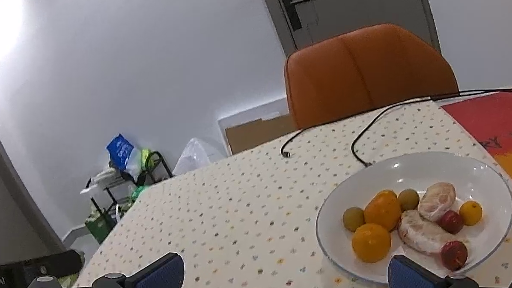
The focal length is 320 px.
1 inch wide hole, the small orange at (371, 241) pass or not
no
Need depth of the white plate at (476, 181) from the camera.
12.3 inches
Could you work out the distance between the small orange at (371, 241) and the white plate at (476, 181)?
5.7 inches
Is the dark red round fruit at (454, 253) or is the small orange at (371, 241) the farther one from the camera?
the small orange
